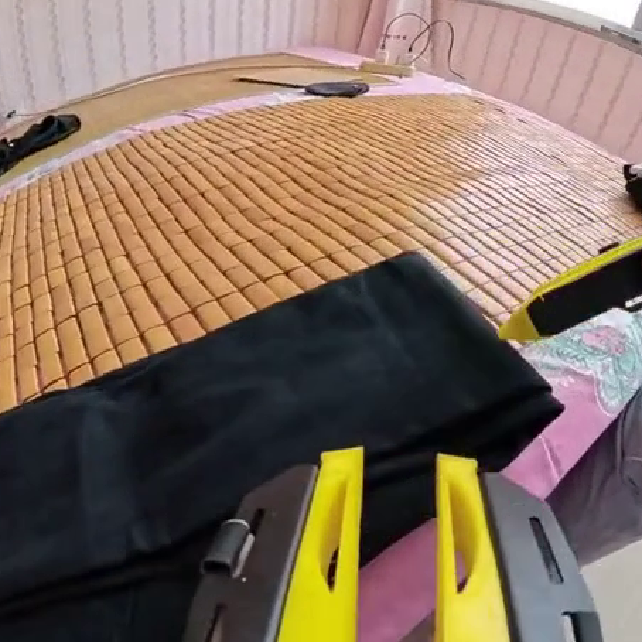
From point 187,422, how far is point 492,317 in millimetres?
324

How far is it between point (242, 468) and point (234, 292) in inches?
9.27

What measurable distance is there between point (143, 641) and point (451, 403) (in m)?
0.271

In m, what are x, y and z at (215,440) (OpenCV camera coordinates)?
(-0.079, 0.082, 0.279)

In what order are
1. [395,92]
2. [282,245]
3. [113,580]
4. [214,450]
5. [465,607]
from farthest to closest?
[395,92], [282,245], [214,450], [113,580], [465,607]

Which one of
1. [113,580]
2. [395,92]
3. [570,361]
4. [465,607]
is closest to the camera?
[465,607]

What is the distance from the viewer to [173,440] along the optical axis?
0.921 feet

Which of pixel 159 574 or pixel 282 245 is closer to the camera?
pixel 159 574

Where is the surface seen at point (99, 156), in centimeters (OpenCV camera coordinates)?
(-52.8, -42.0, 87.7)

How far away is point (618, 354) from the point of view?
0.399 m

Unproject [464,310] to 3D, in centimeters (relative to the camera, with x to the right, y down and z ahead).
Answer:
(12.8, -1.4, 34.9)

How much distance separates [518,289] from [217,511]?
41.3 centimetres

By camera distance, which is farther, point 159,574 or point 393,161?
point 393,161

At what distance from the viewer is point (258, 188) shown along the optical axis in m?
0.662

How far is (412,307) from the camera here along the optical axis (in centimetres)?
36.2

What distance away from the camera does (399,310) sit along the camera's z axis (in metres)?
0.362

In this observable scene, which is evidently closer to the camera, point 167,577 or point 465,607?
point 465,607

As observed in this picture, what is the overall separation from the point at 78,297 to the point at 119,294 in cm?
6.2

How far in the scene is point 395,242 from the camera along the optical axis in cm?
52.3

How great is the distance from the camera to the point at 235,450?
27.2 cm

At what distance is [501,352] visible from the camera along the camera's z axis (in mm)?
308

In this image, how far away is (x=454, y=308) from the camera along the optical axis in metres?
0.352

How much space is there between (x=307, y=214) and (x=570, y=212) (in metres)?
0.475
